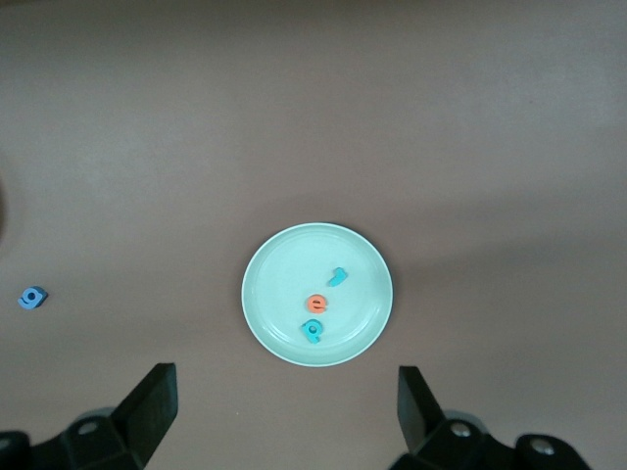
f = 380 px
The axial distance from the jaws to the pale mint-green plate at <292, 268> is thirty-five centimetres.
